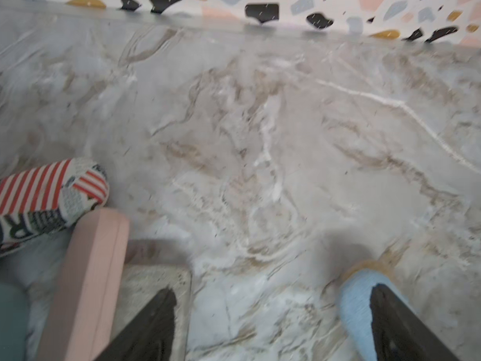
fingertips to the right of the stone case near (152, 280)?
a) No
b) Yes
b) Yes
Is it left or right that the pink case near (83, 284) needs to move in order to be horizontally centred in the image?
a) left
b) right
b) right
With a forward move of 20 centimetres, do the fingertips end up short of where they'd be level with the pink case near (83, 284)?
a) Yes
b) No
b) No
